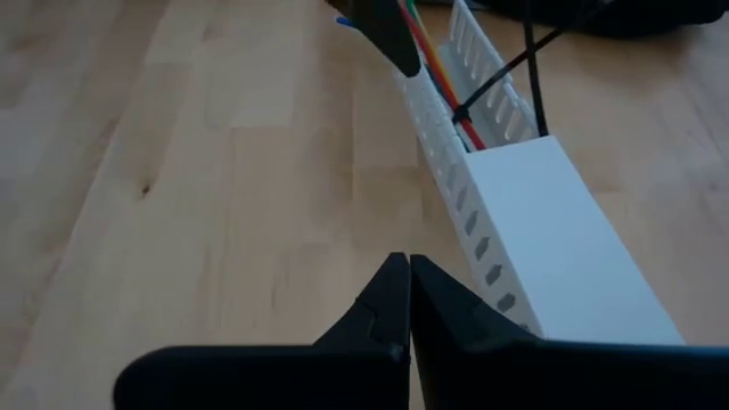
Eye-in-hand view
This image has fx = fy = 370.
### Find the distance between the spot at pixel [214, 246] and the camera. [mm] Return JSON.
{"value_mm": 216}

### What's the range from the camera to the spot at pixel [575, 331]? [mm] Return JSON.
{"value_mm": 144}

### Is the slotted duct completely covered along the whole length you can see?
No, part of the duct is open, with wires showing inside.

### The spot at pixel [396, 60] or the thin black strap at pixel [493, 81], which one's closer? Return JSON.
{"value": "spot at pixel [396, 60]"}

### Is distance camera to the spot at pixel [314, 253] smaller than 90mm? Return JSON.
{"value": false}

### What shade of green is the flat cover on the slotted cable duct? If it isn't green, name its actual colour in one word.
White

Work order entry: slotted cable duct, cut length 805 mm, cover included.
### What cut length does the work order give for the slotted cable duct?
The work order gives a cut length of 805 mm.

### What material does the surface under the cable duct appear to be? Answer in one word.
Wood

